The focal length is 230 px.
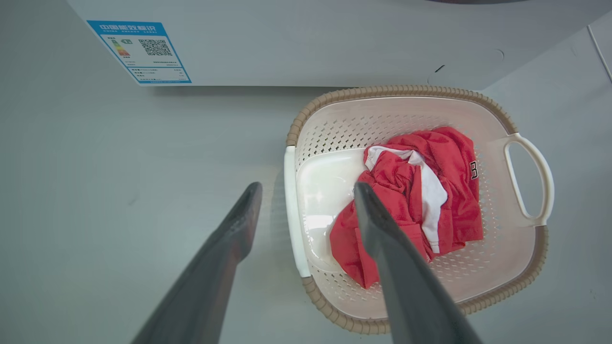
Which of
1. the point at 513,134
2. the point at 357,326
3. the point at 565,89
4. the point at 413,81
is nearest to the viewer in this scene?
the point at 357,326

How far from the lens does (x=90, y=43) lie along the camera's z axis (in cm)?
34.8

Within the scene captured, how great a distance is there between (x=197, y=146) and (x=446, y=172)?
1.199ft

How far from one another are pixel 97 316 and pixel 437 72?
60.3 cm

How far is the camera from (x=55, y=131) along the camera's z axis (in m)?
0.317

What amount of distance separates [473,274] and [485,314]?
0.172 metres

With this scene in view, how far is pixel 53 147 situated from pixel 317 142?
0.373 meters

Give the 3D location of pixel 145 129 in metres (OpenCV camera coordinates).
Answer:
(-0.243, -0.082, 0.348)

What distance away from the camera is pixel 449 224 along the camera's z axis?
32.2 centimetres

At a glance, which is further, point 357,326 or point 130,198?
point 130,198

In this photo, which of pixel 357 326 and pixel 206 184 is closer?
pixel 357 326

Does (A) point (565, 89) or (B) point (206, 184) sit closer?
(B) point (206, 184)

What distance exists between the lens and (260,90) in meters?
0.404

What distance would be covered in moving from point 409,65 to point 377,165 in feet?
0.528

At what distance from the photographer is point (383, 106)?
29.4cm

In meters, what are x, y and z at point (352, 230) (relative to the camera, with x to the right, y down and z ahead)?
(0.059, 0.061, 0.306)

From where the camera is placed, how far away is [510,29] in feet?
0.960

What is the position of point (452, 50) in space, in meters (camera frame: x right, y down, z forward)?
(0.208, -0.190, 0.326)

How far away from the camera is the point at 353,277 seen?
297 millimetres

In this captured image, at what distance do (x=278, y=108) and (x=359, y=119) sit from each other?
158 mm

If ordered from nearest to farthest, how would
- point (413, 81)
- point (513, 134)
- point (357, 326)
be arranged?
point (357, 326) < point (513, 134) < point (413, 81)

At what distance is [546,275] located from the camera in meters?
0.435

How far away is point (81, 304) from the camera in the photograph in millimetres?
283
